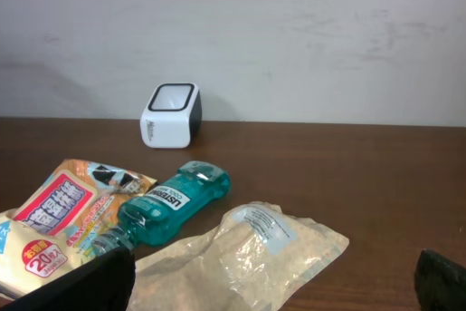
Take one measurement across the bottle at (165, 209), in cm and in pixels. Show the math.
Physical size ≈ 17.2 cm
Opposite edges: (95, 253), (225, 172)
Size in pixels = √((225 - 95)² + (253 - 172)²) = 153 px
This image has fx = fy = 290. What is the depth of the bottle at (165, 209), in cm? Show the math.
Depth = focal length × physical size / size in pixels = 290 × 17.2 / 153 = 32.6 cm
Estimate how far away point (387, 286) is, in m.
0.281
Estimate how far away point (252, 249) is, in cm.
27.7
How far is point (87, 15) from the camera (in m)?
0.566
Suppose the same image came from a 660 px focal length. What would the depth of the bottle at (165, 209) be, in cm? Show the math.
Depth = focal length × physical size / size in pixels = 660 × 17.2 / 153 = 74.2 cm
